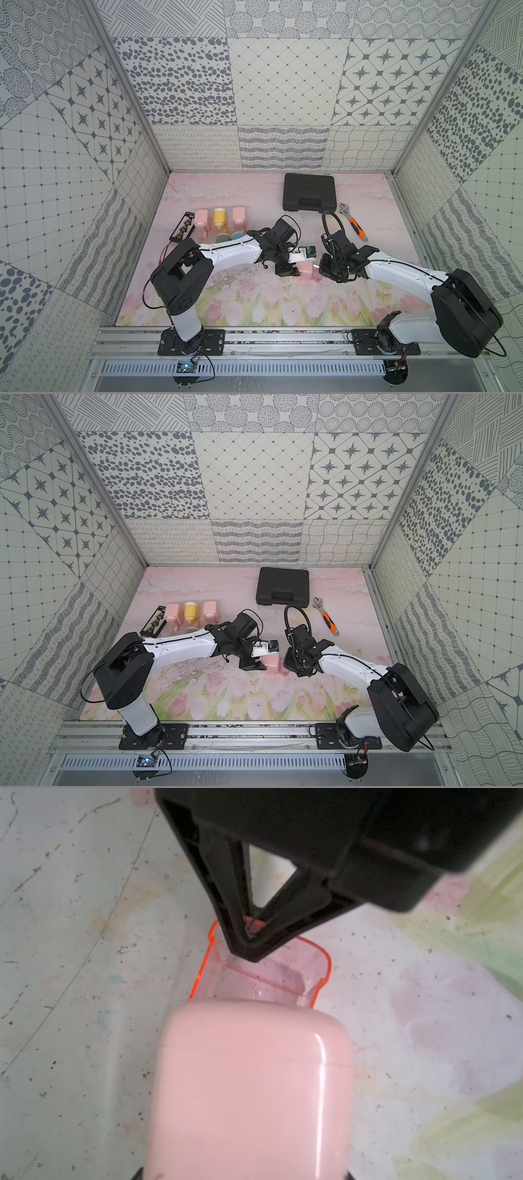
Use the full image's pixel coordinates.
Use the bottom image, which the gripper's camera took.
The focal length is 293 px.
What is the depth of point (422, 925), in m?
0.163
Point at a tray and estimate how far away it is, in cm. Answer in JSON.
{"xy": [263, 978], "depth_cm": 15.9}
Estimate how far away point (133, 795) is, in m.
0.179
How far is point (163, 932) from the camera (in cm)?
16.4
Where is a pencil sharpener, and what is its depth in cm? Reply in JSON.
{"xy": [248, 1125], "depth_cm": 7.2}
